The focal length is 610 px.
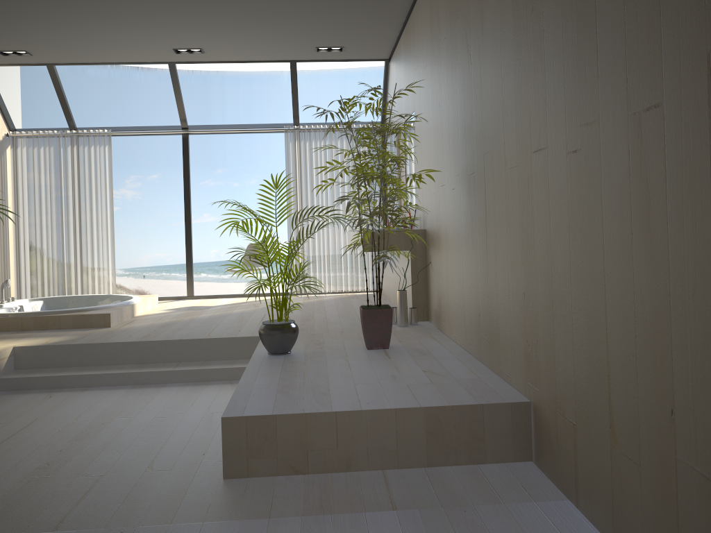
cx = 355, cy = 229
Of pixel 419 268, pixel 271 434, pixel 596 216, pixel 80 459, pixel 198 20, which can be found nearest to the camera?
pixel 596 216

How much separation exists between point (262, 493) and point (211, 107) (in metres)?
16.3

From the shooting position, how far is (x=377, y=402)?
2774mm

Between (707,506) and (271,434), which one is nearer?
(707,506)

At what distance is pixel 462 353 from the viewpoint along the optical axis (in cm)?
379

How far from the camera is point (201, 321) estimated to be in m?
5.58

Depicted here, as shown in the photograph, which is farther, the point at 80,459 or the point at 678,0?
the point at 80,459

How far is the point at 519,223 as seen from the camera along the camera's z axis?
281cm

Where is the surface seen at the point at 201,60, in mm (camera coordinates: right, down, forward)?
(-1741, -1904, 6926)

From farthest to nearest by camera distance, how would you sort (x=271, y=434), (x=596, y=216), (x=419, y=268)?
1. (x=419, y=268)
2. (x=271, y=434)
3. (x=596, y=216)

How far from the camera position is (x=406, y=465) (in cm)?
267

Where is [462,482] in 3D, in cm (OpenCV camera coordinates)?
(43, 103, 251)

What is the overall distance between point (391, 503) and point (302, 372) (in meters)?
1.19

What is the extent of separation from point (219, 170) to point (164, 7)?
1260 centimetres

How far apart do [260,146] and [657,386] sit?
16.8 meters

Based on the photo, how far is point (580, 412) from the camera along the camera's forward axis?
7.26ft

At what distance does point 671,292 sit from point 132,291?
55.1 ft

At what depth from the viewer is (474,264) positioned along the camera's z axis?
3.62 metres

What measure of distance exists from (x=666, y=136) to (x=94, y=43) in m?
5.96

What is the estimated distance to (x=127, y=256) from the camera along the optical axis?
55.1ft

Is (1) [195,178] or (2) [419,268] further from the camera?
(1) [195,178]

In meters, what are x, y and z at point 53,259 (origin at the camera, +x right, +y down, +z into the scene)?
(-3.62, 0.36, 7.36)

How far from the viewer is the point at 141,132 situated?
24.4 feet
